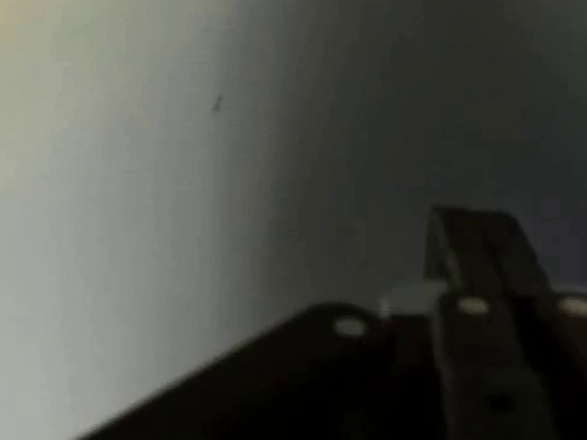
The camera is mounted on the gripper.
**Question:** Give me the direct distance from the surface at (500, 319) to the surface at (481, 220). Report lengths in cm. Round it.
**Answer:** 4 cm

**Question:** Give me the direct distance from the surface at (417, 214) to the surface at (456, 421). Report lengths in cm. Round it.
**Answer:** 10 cm

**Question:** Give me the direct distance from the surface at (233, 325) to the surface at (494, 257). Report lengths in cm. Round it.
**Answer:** 7 cm

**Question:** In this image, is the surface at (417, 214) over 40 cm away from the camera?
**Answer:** no

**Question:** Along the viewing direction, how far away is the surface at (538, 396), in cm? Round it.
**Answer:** 10 cm

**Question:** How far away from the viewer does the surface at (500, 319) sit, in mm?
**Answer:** 125 mm

